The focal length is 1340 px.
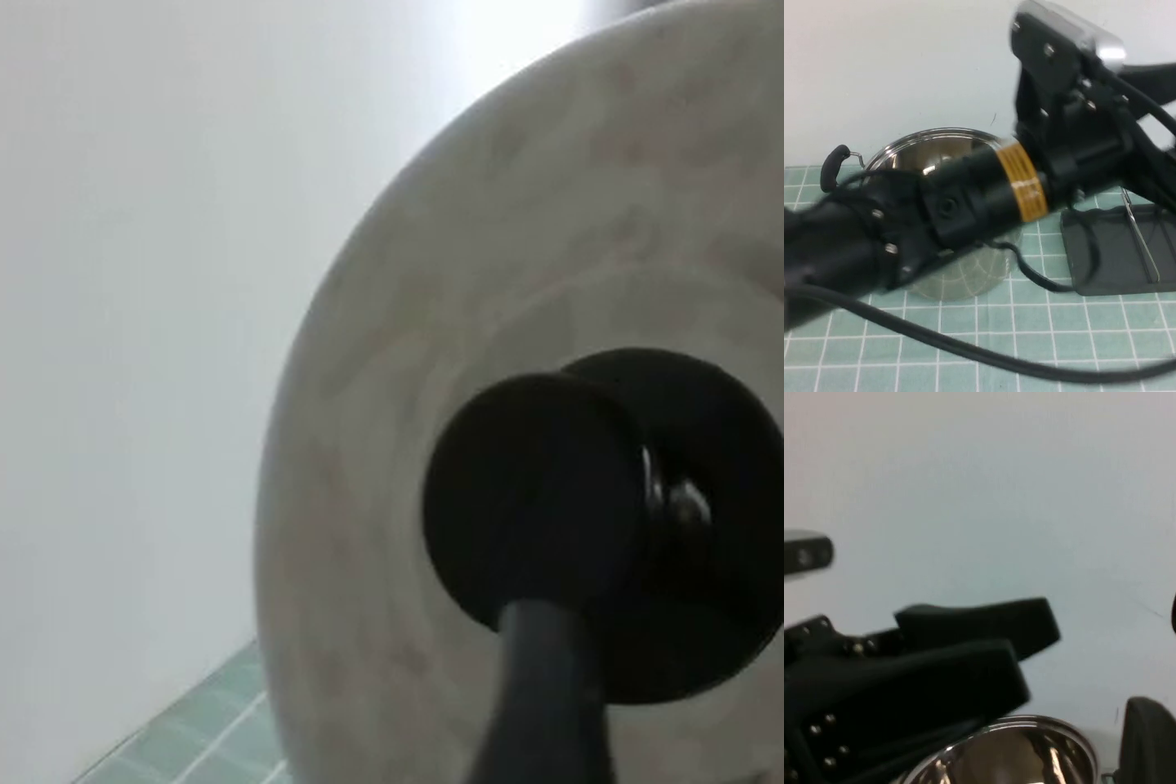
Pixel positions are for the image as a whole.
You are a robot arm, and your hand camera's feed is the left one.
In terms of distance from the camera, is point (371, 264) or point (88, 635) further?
point (88, 635)

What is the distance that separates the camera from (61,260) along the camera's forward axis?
0.629 metres

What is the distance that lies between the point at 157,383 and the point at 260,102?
17.0 centimetres

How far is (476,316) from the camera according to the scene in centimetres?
17.3

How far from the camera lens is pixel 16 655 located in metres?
0.687

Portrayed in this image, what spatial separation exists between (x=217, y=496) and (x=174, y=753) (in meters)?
0.157

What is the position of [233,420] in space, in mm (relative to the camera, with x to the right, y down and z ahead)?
(-98, 18, 829)

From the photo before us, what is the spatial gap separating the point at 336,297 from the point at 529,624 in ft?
0.289

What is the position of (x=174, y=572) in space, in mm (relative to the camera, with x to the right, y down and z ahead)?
(-130, 109, 813)

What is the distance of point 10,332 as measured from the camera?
607mm

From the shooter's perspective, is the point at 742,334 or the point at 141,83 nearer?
the point at 742,334

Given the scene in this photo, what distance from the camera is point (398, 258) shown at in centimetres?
18.1

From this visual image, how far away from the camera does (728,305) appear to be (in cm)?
15.7

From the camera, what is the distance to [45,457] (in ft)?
2.164

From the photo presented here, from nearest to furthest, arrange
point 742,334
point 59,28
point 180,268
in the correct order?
point 742,334
point 59,28
point 180,268

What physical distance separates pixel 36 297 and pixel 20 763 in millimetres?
261

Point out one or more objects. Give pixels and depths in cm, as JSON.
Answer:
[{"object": "pot lid", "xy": [358, 550], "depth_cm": 18.0}]

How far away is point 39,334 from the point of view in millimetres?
627
